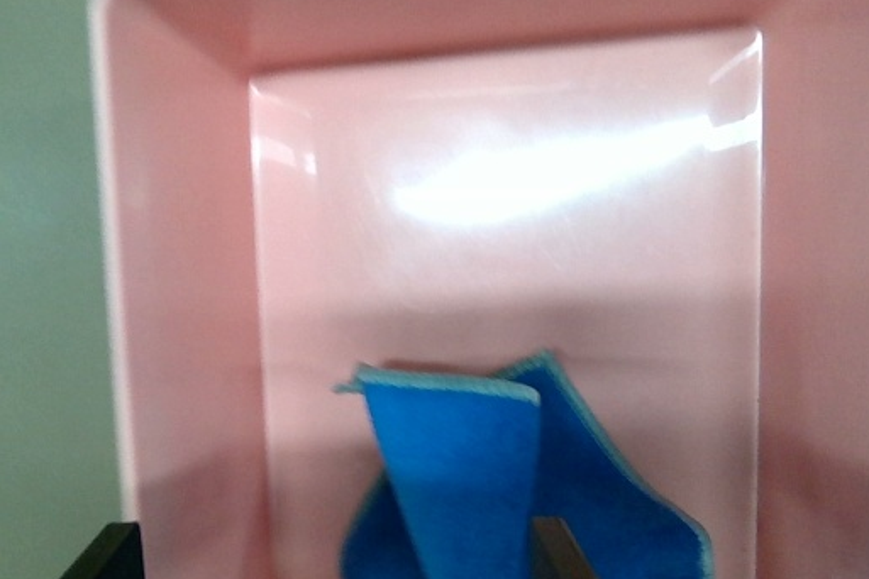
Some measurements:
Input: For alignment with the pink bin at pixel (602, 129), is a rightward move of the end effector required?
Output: Yes.
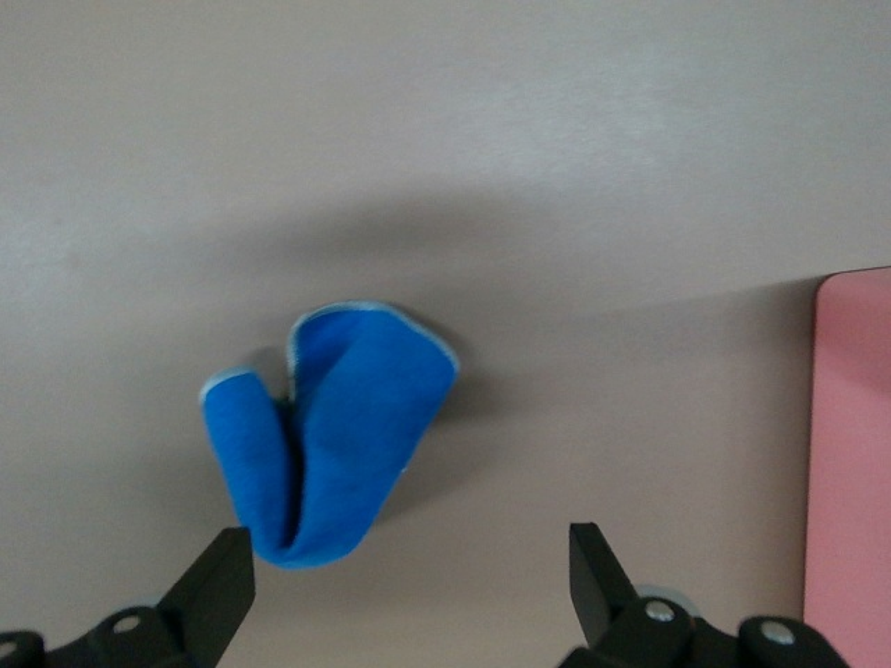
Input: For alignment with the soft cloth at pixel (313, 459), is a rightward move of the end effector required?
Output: No.
